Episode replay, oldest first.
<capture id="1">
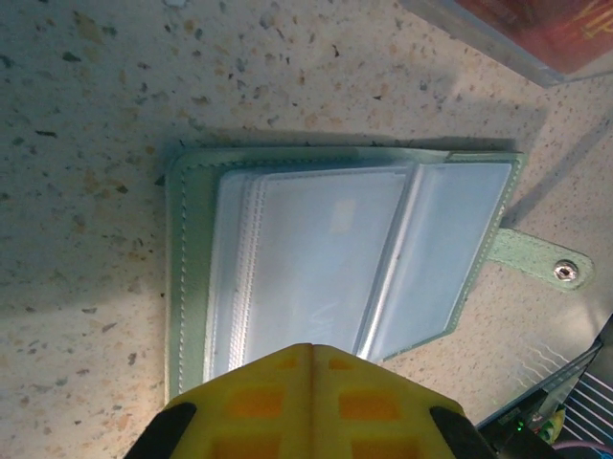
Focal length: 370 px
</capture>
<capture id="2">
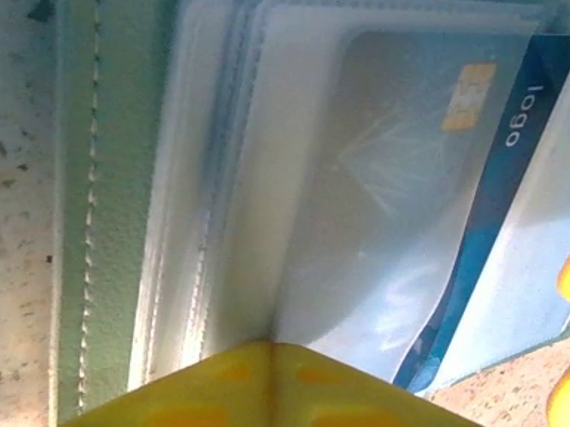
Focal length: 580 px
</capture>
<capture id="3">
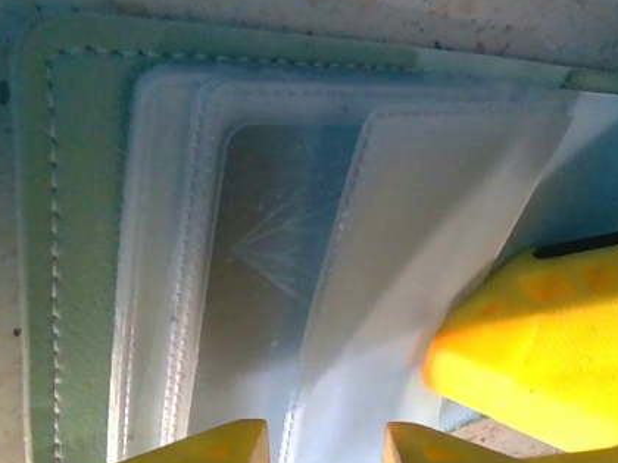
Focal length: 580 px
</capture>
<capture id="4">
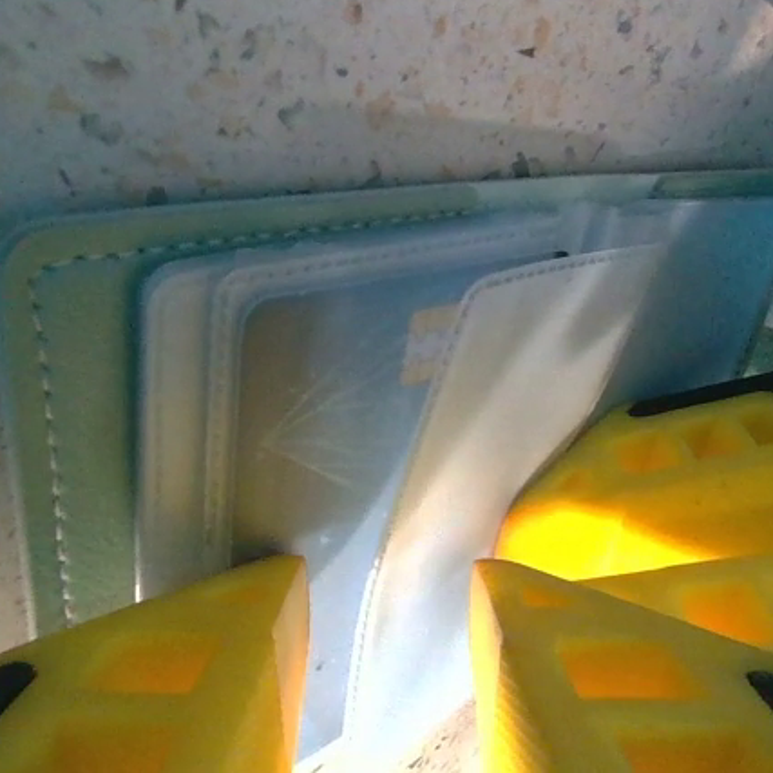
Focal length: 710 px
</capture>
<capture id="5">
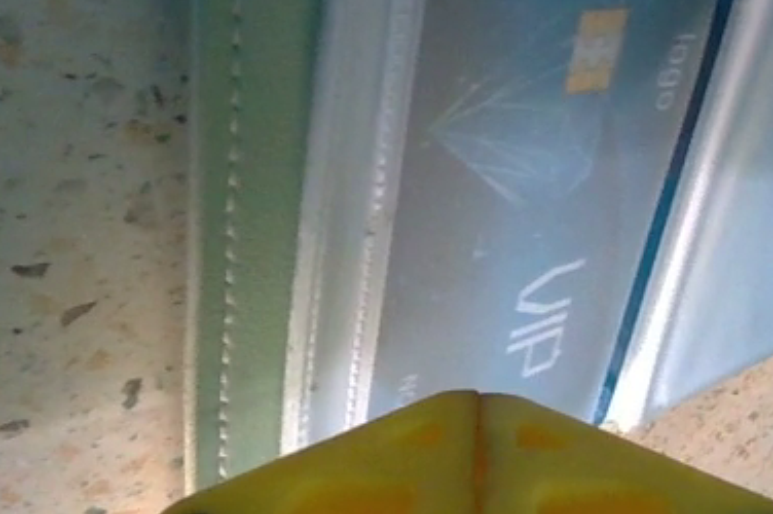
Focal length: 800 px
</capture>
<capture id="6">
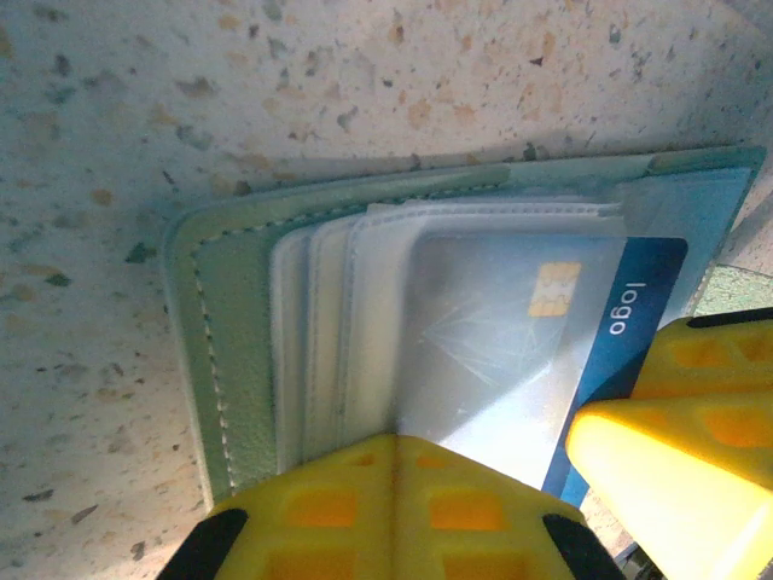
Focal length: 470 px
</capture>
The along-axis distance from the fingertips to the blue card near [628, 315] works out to 0.013 meters.
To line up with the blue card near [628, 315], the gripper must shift right.
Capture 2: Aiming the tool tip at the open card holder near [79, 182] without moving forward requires 0.023 meters left and 0.039 meters up.
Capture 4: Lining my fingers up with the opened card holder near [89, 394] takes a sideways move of 0.030 meters left.
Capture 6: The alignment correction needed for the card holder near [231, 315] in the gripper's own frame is 0.023 meters left and 0.040 meters up.
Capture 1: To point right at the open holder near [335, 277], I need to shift 0.008 meters right and 0.002 meters up.
